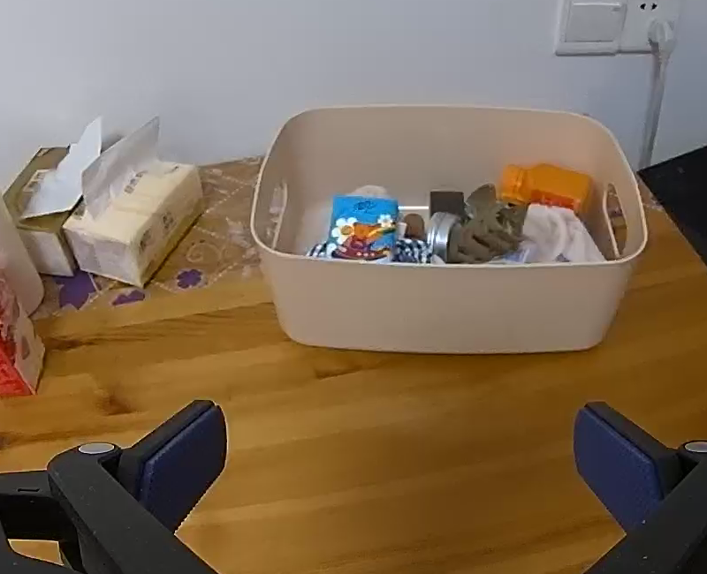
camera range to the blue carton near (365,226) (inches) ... 19.0
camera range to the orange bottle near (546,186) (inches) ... 22.9
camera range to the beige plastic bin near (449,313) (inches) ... 19.1
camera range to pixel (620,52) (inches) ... 29.4
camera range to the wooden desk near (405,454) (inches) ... 18.8
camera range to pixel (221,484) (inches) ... 18.5
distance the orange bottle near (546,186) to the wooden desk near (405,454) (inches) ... 10.8
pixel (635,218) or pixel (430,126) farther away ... pixel (430,126)
